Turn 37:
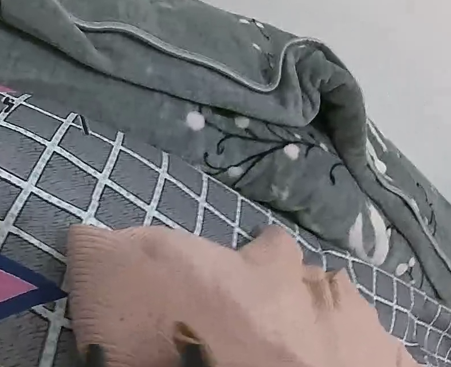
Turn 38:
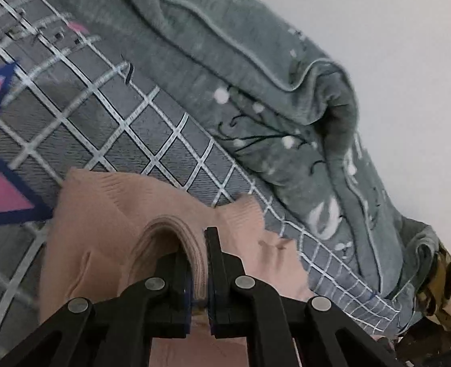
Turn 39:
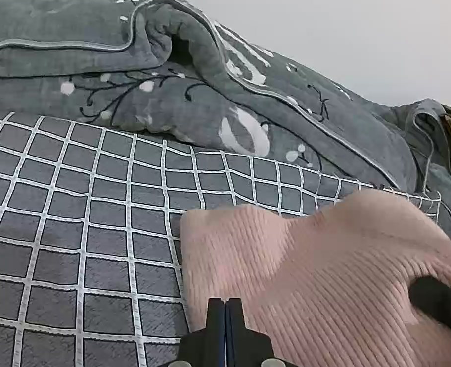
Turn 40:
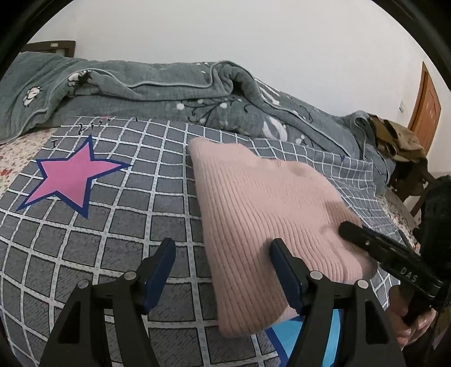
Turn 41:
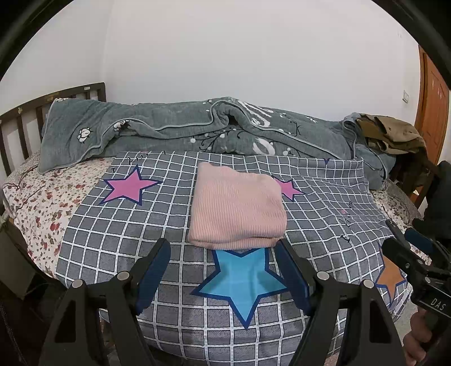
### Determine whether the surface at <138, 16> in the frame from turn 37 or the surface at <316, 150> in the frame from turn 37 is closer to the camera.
surface at <138, 16> in the frame from turn 37

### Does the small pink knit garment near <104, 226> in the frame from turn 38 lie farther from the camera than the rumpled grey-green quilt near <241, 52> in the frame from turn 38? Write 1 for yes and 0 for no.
0

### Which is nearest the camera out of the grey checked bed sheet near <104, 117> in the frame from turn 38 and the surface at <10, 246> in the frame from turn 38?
surface at <10, 246> in the frame from turn 38

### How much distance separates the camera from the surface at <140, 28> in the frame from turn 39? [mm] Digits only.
386

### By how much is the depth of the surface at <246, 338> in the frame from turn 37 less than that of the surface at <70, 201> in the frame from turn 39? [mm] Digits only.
78

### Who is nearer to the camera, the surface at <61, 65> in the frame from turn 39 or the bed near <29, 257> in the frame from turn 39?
bed near <29, 257> in the frame from turn 39

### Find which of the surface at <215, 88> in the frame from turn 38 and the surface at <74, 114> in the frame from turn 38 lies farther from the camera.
surface at <215, 88> in the frame from turn 38

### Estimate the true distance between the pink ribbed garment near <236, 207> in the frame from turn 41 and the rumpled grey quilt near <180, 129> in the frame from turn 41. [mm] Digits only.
429

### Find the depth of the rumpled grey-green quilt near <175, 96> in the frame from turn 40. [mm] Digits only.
363

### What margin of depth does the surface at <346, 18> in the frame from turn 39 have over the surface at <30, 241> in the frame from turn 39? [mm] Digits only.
524

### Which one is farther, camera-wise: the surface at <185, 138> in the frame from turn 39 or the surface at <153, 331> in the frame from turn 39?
surface at <185, 138> in the frame from turn 39

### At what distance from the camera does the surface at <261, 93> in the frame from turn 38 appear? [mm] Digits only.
299

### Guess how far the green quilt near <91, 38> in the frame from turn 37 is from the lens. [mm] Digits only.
286

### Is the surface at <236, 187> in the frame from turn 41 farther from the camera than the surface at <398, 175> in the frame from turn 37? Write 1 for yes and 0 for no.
0

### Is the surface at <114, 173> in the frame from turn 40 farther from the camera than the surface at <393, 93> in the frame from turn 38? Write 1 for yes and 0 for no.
0

